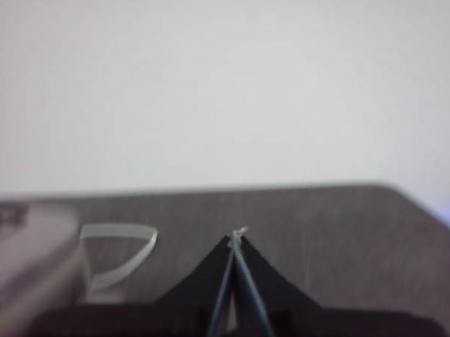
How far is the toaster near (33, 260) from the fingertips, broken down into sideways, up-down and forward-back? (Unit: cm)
The move is 12.5 cm to the left, 4.8 cm down and 5.7 cm forward.
